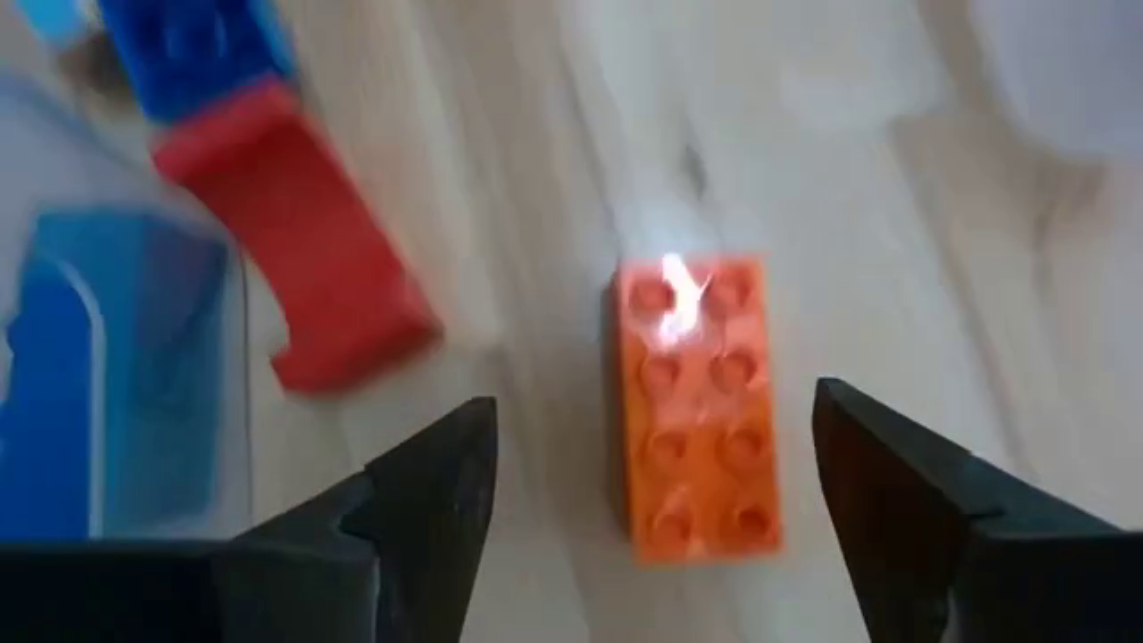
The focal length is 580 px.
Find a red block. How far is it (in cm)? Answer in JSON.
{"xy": [295, 252], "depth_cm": 12.8}
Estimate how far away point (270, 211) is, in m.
0.13
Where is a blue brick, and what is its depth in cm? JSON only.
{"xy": [181, 45], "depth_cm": 12.9}
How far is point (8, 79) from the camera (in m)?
0.15
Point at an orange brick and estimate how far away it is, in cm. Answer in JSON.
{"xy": [697, 402], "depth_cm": 11.9}
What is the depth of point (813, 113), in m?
0.15
